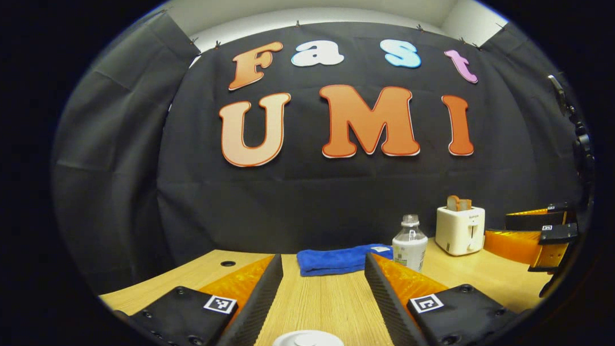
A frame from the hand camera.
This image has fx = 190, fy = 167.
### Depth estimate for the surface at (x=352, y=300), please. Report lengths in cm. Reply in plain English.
The surface at (x=352, y=300) lies at roughly 30.2 cm from the camera.

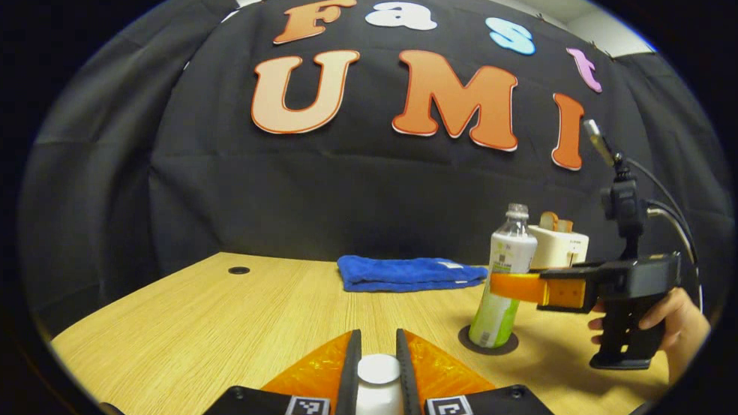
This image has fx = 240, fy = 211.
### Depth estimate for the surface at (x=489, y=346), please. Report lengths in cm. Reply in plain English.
The surface at (x=489, y=346) lies at roughly 25.8 cm from the camera.

